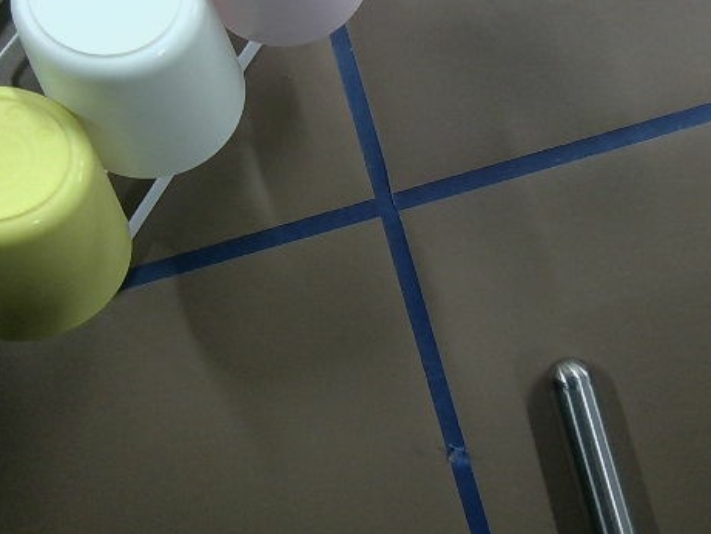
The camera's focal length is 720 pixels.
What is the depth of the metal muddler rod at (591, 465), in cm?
36.0
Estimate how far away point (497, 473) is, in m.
0.370
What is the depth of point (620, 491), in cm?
35.6
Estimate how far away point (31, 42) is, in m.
0.217
